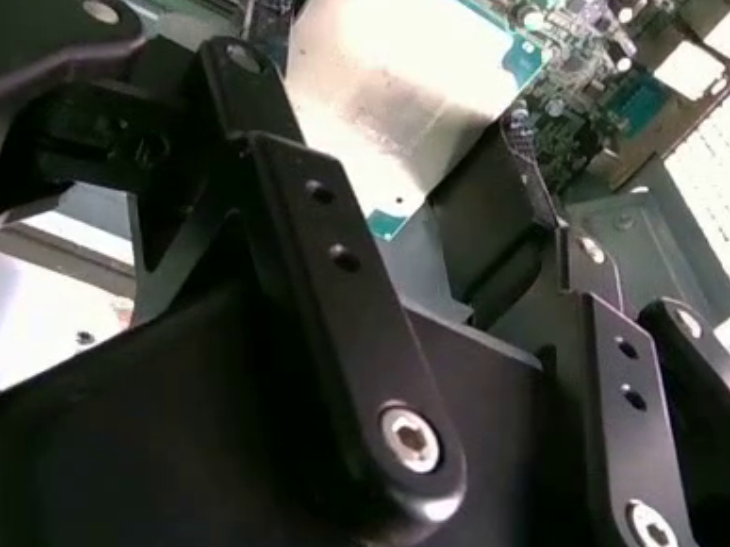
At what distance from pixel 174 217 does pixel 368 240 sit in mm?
34

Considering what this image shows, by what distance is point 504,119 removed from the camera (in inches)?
6.30

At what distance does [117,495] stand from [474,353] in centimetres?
5.2

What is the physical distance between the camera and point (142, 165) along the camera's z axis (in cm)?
11.0

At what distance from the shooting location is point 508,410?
0.094 meters

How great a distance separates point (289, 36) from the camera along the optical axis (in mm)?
130

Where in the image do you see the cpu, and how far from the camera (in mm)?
[398,82], 148 mm

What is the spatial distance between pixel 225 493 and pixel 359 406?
0.55 inches

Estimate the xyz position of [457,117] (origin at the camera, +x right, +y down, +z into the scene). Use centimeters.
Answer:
(1.9, -3.2, 15.6)

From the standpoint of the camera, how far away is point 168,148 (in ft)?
0.359

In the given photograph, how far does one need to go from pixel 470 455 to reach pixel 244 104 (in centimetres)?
5.6

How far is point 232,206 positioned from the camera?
93 mm

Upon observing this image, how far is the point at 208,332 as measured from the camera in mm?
77

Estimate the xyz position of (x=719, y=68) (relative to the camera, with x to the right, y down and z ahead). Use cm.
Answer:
(14.0, -8.1, 30.0)

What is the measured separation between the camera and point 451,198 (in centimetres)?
16.4

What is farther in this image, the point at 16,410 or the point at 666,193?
the point at 666,193

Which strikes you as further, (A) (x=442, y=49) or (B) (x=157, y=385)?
(A) (x=442, y=49)

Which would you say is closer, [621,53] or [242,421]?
[242,421]
